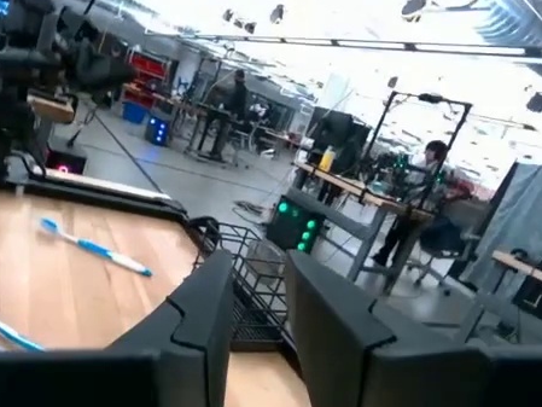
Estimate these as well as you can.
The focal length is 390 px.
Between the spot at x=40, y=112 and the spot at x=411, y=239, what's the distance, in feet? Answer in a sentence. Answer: A straight line from the spot at x=40, y=112 to the spot at x=411, y=239 would be 10.6 feet long.
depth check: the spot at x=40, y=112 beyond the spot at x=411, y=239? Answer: no
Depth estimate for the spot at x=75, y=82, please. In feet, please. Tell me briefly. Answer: The spot at x=75, y=82 sits 1.8 feet from the camera.
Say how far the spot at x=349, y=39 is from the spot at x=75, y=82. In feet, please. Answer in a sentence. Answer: The distance separating the spot at x=349, y=39 and the spot at x=75, y=82 is roughly 19.1 feet.
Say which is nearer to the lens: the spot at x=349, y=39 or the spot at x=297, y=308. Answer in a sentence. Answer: For the spot at x=349, y=39 versus the spot at x=297, y=308, closer to the camera is the spot at x=297, y=308.
